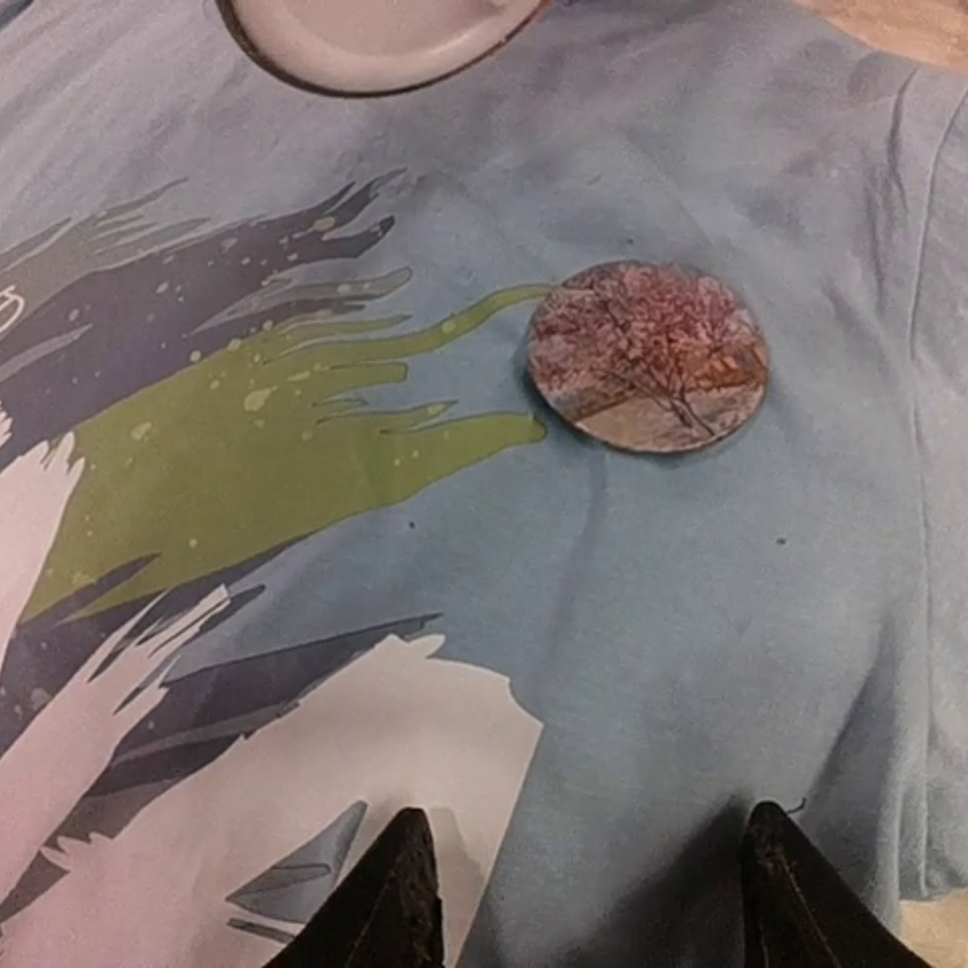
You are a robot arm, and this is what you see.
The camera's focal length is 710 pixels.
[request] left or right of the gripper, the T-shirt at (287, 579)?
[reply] Left
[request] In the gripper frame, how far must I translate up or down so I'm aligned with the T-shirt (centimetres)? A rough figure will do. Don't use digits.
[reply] Two centimetres up
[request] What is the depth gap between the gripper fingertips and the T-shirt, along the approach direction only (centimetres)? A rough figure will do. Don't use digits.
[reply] Three centimetres
